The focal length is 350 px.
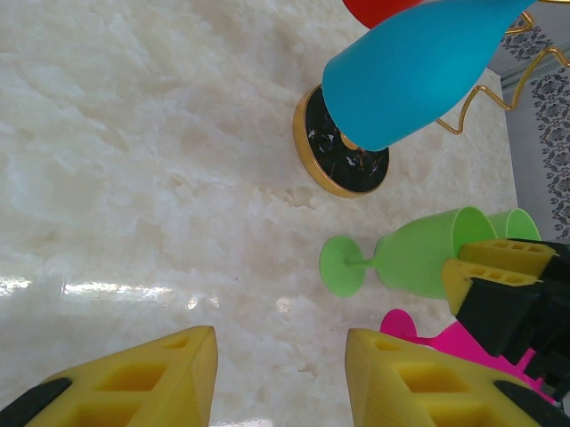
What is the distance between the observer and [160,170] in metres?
0.327

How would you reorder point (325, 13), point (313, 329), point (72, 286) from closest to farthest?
point (72, 286), point (313, 329), point (325, 13)

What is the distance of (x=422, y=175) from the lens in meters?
0.568

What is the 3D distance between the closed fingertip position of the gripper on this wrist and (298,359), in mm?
302

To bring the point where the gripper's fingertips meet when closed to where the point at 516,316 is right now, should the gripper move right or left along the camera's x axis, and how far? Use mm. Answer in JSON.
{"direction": "right", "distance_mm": 147}

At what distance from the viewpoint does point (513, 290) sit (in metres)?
0.215

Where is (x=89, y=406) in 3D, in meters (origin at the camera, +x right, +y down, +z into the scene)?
(-0.032, 0.032, 0.058)

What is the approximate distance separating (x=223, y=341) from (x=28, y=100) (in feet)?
0.862

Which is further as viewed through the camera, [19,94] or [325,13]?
[325,13]

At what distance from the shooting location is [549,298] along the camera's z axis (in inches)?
8.03

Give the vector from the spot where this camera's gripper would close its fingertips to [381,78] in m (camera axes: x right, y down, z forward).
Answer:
(0.066, -0.123, 0.132)

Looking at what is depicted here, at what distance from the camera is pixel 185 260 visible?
0.324m

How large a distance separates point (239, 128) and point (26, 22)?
20.2 centimetres

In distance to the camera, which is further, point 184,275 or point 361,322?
point 361,322

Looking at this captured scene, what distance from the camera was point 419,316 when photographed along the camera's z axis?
496 millimetres

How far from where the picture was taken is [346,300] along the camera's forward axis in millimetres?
424

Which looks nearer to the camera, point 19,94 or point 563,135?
point 19,94

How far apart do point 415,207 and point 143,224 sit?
403 mm

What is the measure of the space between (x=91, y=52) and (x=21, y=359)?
259mm

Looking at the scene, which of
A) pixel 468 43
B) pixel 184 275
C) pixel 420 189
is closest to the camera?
pixel 468 43

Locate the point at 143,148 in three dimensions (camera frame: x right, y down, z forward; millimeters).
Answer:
(-125, -63, 322)

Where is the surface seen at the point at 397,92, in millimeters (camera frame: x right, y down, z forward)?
(76, -80, 223)

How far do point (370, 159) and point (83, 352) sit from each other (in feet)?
1.265

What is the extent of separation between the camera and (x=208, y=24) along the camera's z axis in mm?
389

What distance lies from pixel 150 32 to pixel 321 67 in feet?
0.760

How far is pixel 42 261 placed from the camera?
26.2cm

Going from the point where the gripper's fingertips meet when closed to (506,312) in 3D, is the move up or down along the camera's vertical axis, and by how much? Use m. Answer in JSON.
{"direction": "down", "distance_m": 0.027}
